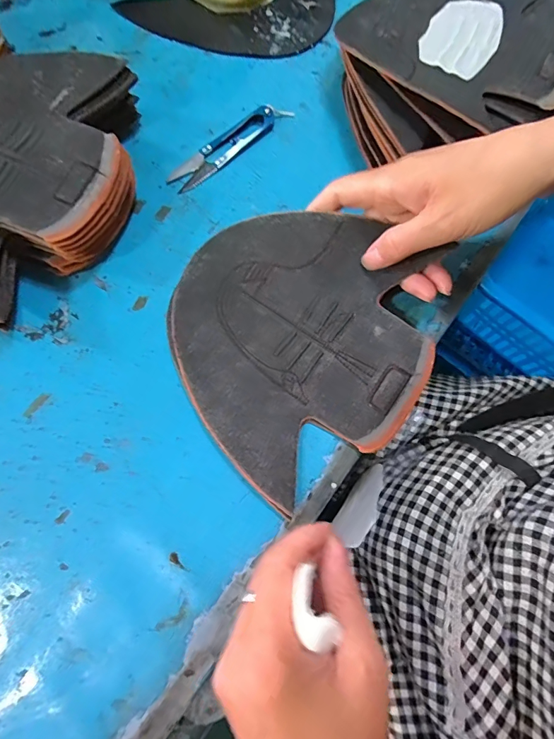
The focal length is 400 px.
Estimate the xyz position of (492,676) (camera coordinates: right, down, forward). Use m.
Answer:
(0.129, 0.184, 0.238)

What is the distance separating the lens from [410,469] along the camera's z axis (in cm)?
31.6

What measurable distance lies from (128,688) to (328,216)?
0.309m

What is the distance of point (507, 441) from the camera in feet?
0.987

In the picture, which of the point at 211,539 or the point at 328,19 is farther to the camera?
the point at 328,19

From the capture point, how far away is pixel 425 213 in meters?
0.231

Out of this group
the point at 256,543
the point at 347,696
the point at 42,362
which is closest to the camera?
the point at 347,696

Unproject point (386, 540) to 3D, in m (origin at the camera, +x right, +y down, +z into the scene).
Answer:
(0.079, 0.123, 0.285)

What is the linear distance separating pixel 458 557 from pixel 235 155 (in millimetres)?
349

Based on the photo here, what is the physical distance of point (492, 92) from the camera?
288 millimetres

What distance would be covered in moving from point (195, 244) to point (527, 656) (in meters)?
0.350

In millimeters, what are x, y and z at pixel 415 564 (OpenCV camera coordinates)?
(94, 133, 269)

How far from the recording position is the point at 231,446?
0.249m

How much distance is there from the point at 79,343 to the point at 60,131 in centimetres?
14.7

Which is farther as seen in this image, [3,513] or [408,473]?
[408,473]

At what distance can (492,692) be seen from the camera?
0.236m

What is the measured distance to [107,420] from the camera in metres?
0.262

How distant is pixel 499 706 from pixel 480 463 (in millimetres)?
145

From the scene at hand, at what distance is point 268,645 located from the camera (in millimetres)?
165

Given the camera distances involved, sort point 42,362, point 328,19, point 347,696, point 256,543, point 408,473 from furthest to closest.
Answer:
point 328,19 → point 408,473 → point 42,362 → point 256,543 → point 347,696

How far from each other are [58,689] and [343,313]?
0.920 feet

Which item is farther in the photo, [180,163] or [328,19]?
[328,19]

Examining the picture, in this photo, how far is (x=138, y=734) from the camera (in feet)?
0.703
